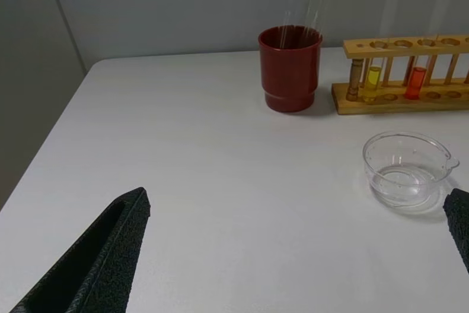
<question>Okay, and how long is the dark red cup? Measure in m.</question>
<answer>0.112 meters</answer>
<question>How wide does the dark red cup measure? Measure in m.</question>
<answer>0.072 meters</answer>
<question>What depth would a depth sensor at the camera report for the dark red cup? Measure in m.</question>
<answer>0.491 meters</answer>
